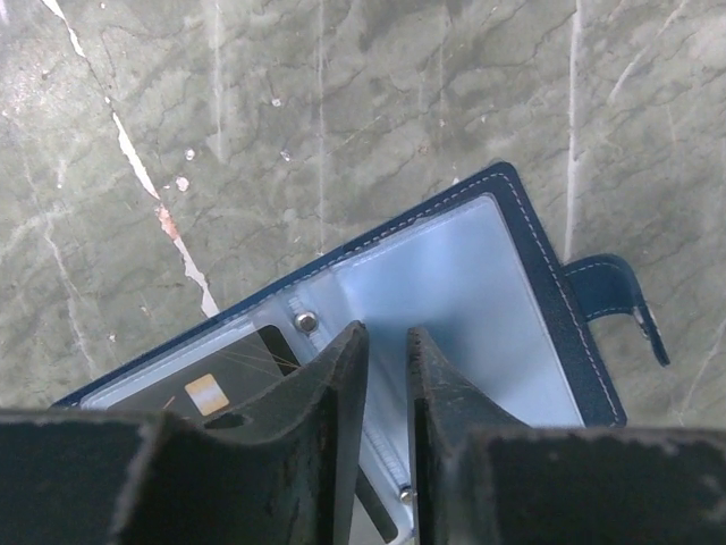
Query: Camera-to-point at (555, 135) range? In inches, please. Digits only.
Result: 5.8
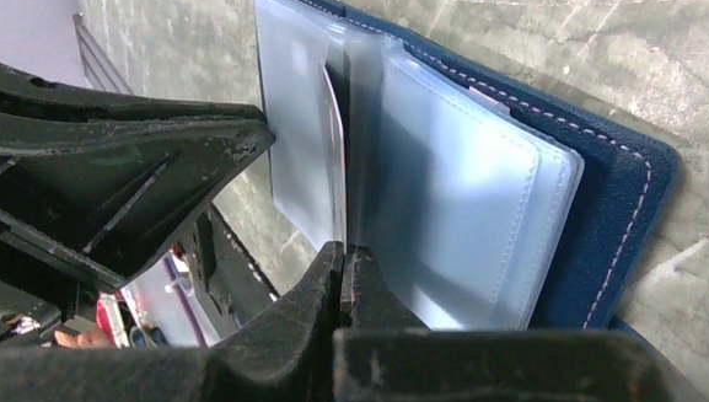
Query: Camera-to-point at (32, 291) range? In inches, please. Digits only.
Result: 7.3
